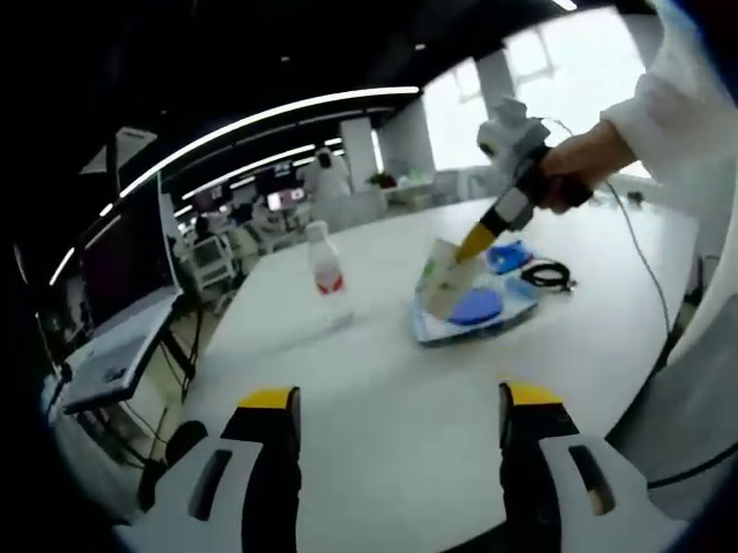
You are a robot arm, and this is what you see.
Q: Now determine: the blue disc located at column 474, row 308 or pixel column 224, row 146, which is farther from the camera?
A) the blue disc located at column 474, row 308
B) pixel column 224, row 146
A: B
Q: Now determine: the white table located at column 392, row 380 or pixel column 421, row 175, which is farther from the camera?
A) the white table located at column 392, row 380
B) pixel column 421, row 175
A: B
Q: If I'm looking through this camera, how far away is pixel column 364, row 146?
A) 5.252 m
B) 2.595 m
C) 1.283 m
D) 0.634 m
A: A
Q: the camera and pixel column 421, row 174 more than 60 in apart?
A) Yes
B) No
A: A
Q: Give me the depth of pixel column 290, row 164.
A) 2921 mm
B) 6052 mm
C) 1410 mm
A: A
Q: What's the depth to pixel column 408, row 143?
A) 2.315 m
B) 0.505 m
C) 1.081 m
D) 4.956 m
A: D
